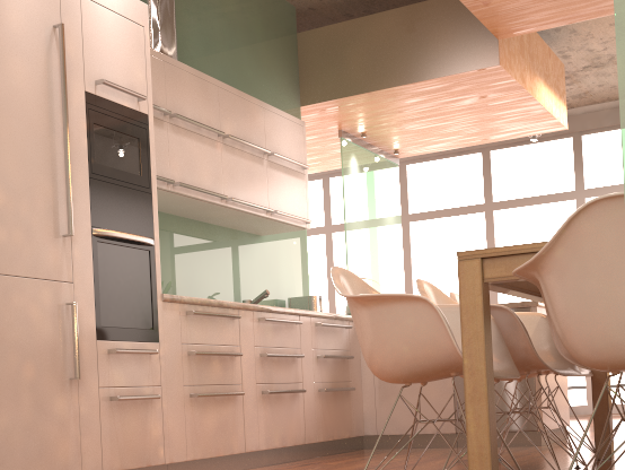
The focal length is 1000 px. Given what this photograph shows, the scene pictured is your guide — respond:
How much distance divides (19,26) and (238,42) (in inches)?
127

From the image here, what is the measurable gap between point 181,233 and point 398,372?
3.04 metres

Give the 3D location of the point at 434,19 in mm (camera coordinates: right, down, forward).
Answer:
(873, -1524, 7561)

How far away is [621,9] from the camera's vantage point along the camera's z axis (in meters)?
1.62

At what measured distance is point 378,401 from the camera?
662cm

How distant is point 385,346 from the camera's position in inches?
134

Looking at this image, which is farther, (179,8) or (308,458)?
(179,8)

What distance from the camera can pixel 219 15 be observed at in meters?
6.98

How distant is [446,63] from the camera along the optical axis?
7.48 metres

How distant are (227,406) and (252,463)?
41cm

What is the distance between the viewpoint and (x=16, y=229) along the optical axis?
387cm

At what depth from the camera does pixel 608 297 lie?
2.70 metres

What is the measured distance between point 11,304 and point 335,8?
502 cm

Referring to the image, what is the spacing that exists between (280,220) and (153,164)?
6.26ft

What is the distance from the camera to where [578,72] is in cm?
1025

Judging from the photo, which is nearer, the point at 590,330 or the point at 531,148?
the point at 590,330

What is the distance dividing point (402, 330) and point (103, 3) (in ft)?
7.24

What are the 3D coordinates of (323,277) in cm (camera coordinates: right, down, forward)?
(13, 54, 1261)

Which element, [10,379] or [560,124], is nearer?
[10,379]

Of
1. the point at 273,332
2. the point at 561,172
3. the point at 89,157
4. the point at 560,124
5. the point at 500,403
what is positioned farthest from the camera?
the point at 561,172

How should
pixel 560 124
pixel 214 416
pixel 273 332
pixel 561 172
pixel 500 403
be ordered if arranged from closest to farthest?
pixel 214 416
pixel 273 332
pixel 500 403
pixel 560 124
pixel 561 172

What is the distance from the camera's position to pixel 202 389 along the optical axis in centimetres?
491

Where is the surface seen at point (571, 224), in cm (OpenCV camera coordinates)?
(68, -2, 272)
